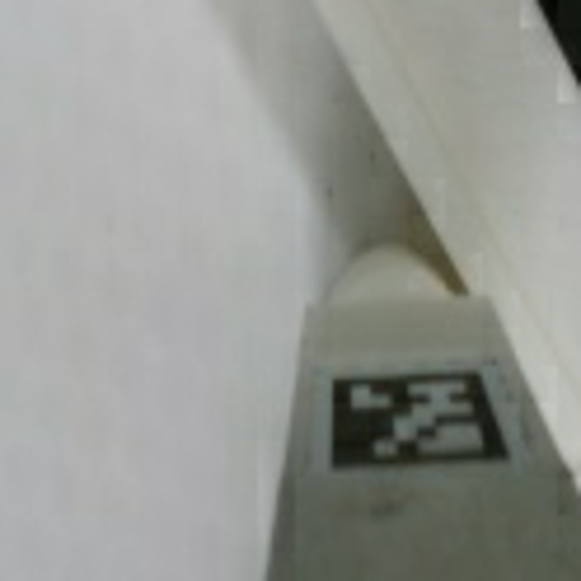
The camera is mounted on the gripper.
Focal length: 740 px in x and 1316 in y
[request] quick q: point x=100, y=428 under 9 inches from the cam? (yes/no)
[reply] Yes
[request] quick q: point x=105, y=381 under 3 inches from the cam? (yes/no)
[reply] No
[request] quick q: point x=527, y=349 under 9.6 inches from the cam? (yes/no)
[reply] Yes
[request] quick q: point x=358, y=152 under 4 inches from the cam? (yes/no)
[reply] No
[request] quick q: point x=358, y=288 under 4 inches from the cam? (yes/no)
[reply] No
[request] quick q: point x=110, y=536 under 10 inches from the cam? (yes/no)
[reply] Yes
